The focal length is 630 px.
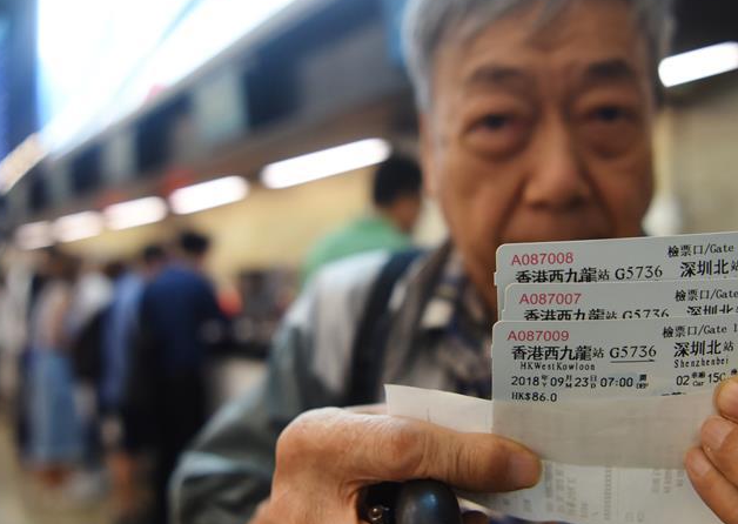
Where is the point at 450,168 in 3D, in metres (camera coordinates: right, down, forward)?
(0.08, -0.10, 0.64)

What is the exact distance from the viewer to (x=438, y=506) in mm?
376

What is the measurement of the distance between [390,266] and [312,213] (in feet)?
16.7

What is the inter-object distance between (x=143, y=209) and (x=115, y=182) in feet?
10.1

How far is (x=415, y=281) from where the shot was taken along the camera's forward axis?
2.44ft

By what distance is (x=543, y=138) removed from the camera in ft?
1.80

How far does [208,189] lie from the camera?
5.48m

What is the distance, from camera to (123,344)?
3.04 meters

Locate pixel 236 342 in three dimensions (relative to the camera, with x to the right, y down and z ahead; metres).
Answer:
(-0.59, 0.36, 2.82)

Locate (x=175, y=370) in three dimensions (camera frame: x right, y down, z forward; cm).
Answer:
(-84, 47, 273)

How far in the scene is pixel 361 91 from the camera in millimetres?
2431

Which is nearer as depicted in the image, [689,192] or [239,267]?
[689,192]

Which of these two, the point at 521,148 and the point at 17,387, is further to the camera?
the point at 17,387

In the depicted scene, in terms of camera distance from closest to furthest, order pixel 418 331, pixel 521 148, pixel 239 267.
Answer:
pixel 521 148
pixel 418 331
pixel 239 267

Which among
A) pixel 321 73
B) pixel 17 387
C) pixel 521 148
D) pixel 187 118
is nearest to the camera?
pixel 521 148

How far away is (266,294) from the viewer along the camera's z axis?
5981 mm

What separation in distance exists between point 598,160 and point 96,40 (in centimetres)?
49

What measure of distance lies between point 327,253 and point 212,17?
1.19 meters

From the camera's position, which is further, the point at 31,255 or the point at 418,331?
the point at 31,255

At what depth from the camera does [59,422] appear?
3.66 meters

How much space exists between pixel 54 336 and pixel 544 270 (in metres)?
3.71

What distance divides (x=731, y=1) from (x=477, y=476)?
70.1 inches

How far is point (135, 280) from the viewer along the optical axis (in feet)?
10.9
